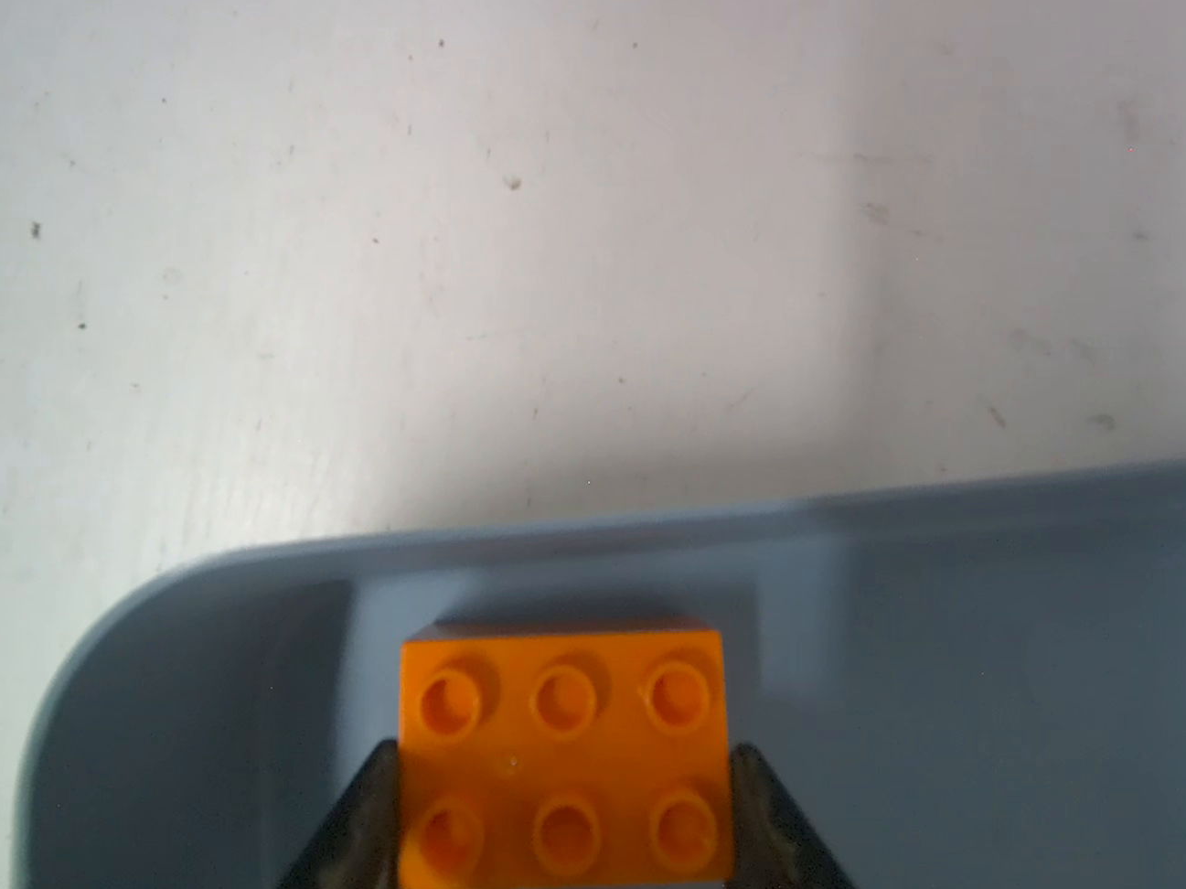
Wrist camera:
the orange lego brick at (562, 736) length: 4.6 centimetres
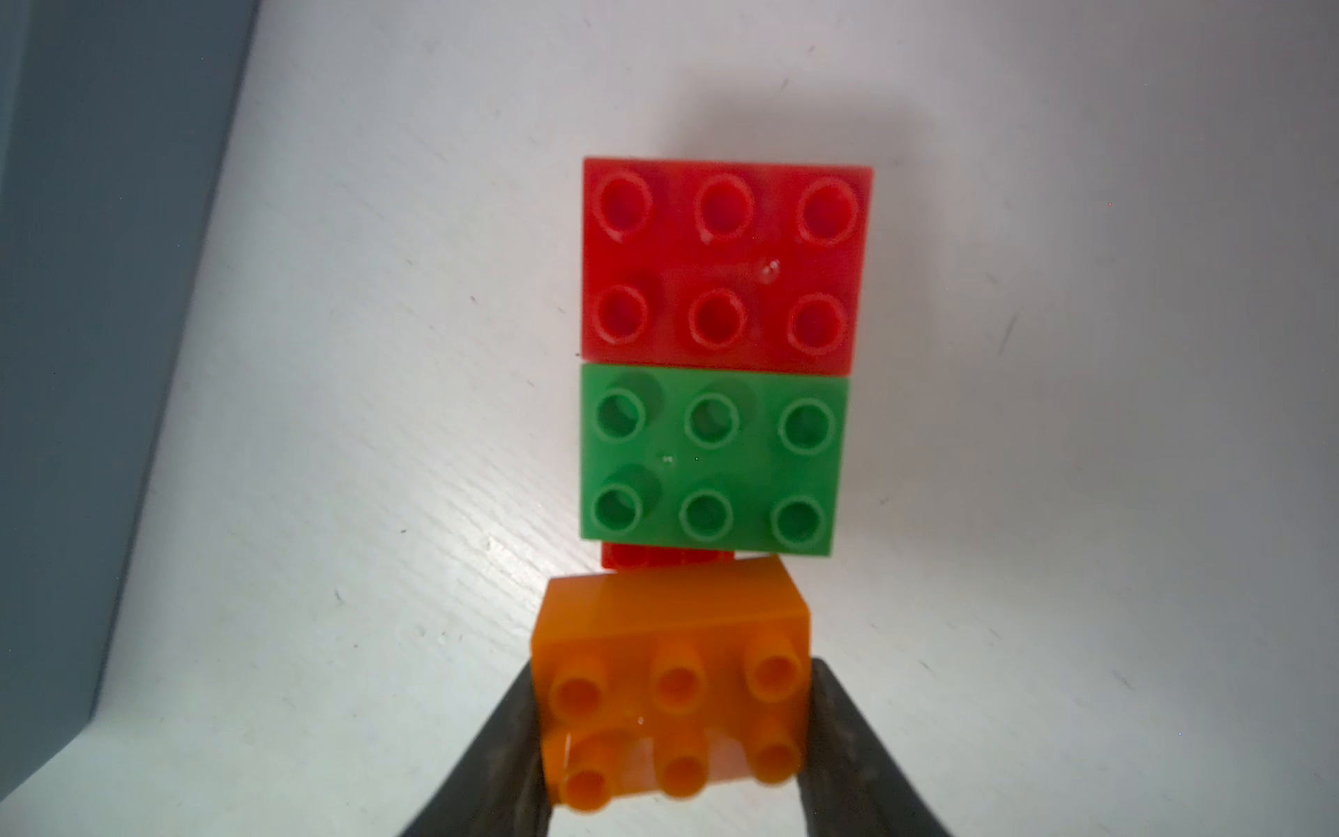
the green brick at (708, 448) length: 4.5 centimetres
